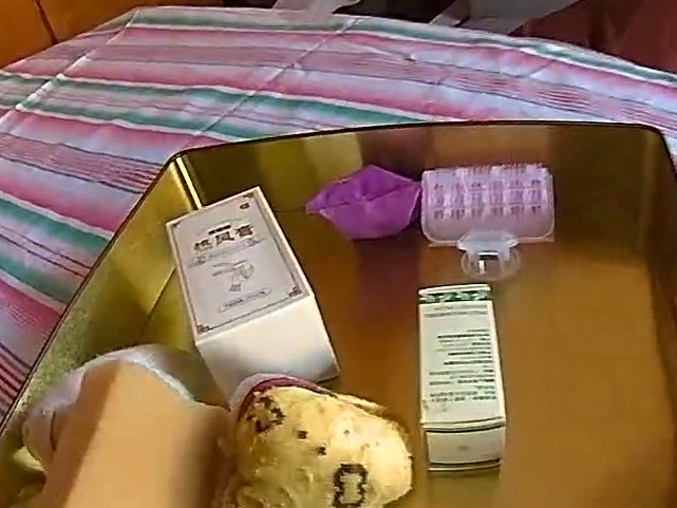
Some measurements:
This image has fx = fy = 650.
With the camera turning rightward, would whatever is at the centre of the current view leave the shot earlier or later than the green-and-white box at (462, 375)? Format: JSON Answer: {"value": "earlier"}
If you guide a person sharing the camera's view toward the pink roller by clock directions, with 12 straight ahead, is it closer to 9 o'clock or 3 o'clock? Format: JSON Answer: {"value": "3 o'clock"}
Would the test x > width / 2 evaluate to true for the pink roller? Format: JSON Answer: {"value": "yes"}
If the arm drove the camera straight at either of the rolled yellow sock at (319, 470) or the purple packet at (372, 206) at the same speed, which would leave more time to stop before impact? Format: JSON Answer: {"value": "the purple packet"}
